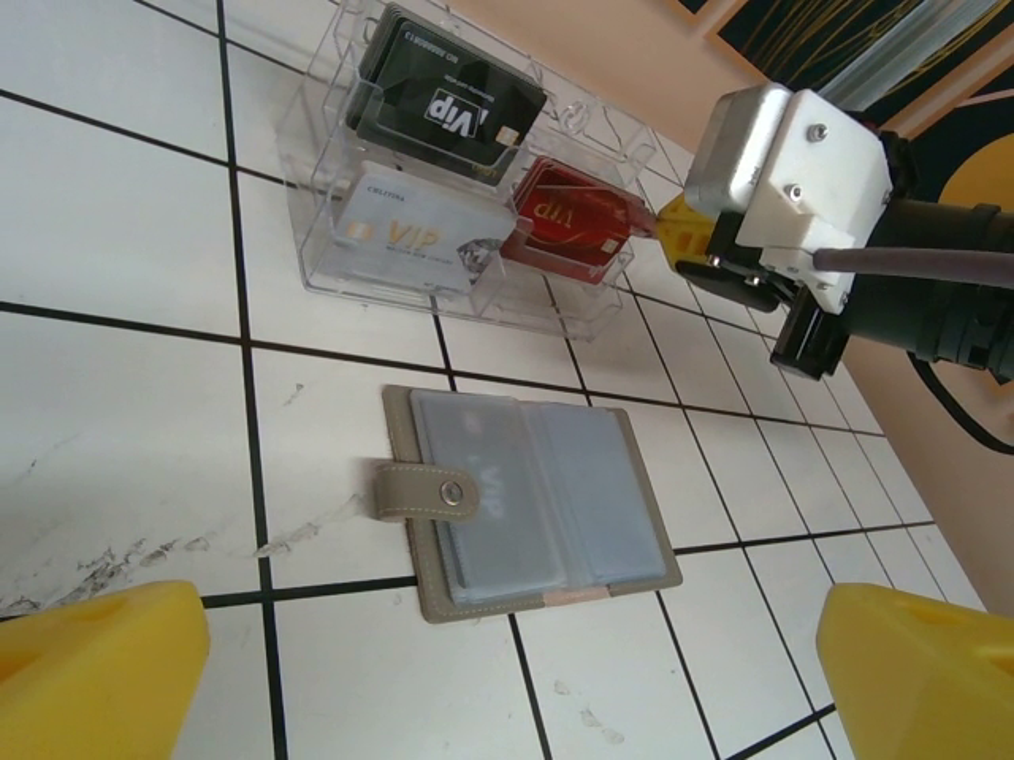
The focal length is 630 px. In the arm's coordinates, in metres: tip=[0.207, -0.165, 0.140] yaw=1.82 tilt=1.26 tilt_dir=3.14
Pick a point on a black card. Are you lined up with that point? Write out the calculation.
Black card: at (446, 95)
Spot straight below the gripper: (221, 750)
Offset right in the picture ≈ -0.001 m
Offset up in the picture ≈ 0.249 m
Picture right, in the arm's axes = (cos(yaw), sin(yaw)) = (cos(1.82), sin(1.82)) = (-0.247, 0.969)
Picture up, in the arm's axes = (-sin(yaw), cos(yaw)) = (-0.969, -0.247)
Move = offset right · picture right + offset up · picture up = -0.001 · (-0.247, 0.969) + 0.249 · (-0.969, -0.247) = (-0.241, -0.062) m
Goal = tip + move = (0.207, -0.165) + (-0.241, -0.062) = (-0.034, -0.227) m
Length of the move = √((-0.241)² + (-0.062)²) = 0.249 m
Lined up (within 0.02 m)? 0.249 ≥ 0.02, so no
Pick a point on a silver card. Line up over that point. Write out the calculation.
Silver card: at (404, 238)
Spot straight below the gripper: (221, 750)
Offset right in the picture ≈ 0.012 m
Offset up in the picture ≈ 0.206 m
Picture right, in the arm's axes = (cos(yaw), sin(yaw)) = (cos(1.82), sin(1.82)) = (-0.247, 0.969)
Picture up, in the arm's axes = (-sin(yaw), cos(yaw)) = (-0.969, -0.247)
Move = offset right · picture right + offset up · picture up = 0.012 · (-0.247, 0.969) + 0.206 · (-0.969, -0.247) = (-0.203, -0.039) m
Goal = tip + move = (0.207, -0.165) + (-0.203, -0.039) = (0.004, -0.204) m
Length of the move = √((-0.203)² + (-0.039)²) = 0.207 m
Lined up to begin with (within 0.02 m)? 0.207 ≥ 0.02, so no
